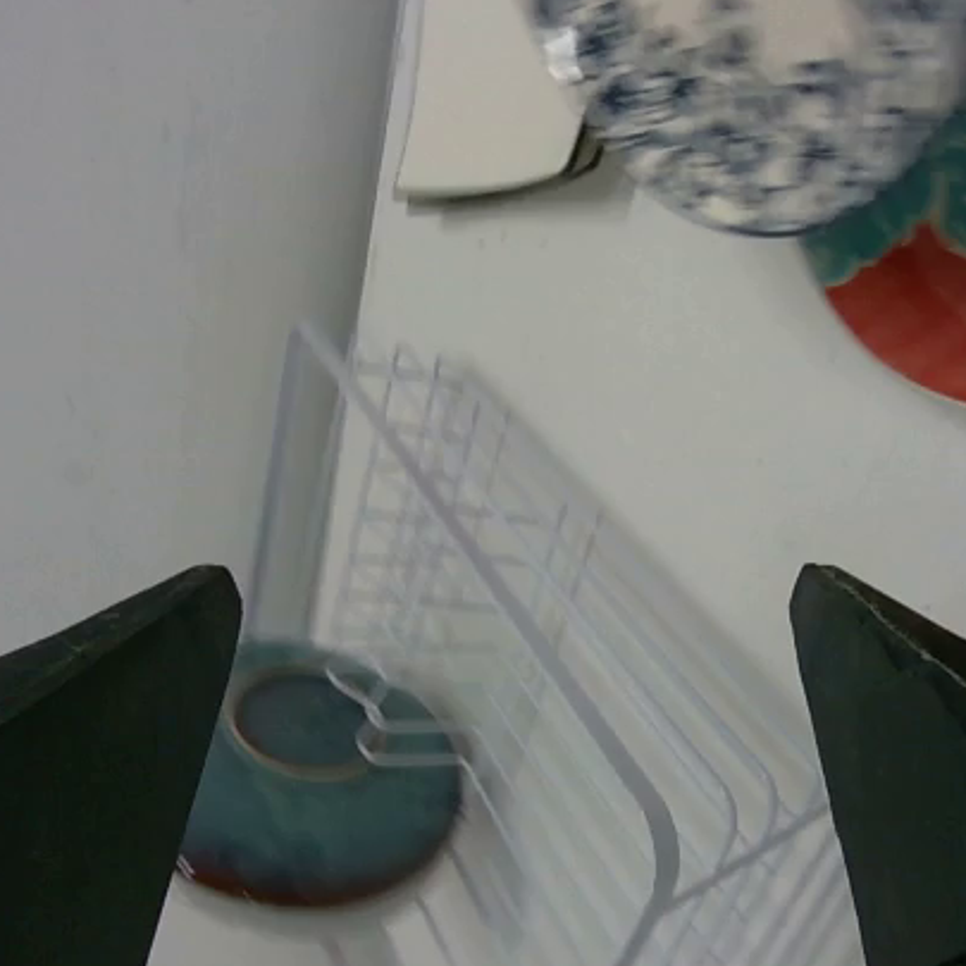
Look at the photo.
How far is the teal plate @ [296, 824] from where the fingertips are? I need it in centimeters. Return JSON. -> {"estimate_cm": 39.4}
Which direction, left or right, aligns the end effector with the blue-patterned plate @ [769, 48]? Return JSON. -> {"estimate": "right"}
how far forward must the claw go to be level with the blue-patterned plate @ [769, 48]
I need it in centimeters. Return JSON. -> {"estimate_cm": 14.9}
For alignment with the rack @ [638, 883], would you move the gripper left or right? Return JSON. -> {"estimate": "right"}
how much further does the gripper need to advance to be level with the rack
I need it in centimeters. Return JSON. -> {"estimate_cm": 5.6}
